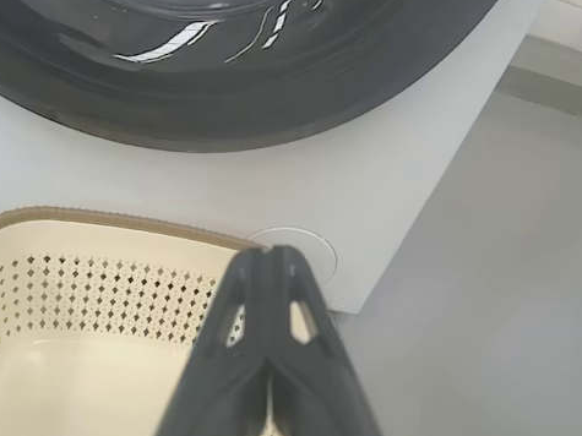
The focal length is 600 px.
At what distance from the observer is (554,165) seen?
112.2 cm

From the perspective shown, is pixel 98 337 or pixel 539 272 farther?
pixel 539 272

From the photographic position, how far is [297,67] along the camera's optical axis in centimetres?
41.0

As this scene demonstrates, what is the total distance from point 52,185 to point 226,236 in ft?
0.53

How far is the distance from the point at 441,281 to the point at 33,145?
52.0cm

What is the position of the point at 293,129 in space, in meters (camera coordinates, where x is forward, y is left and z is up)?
(0.434, -0.002, 0.064)

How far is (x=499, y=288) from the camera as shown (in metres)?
0.81

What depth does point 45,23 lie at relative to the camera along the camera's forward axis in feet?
1.29

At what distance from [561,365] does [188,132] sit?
0.55 m

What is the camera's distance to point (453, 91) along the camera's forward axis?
0.47 metres

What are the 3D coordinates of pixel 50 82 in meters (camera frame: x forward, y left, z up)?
(0.411, 0.169, 0.094)

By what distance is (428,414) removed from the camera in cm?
62.0

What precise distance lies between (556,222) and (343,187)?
584mm

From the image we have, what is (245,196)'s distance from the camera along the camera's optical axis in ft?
1.77

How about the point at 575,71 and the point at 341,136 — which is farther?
the point at 575,71

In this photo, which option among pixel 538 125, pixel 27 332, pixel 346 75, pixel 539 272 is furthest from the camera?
pixel 538 125

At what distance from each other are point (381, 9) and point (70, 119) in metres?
0.24

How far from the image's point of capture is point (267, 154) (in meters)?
0.51

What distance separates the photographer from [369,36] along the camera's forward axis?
393 mm

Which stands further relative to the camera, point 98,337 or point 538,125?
point 538,125

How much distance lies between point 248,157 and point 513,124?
0.86 m

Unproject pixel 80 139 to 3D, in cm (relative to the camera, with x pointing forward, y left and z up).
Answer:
(48.7, 17.3, 6.4)

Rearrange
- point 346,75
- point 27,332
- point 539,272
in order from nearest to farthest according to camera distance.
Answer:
point 346,75
point 27,332
point 539,272
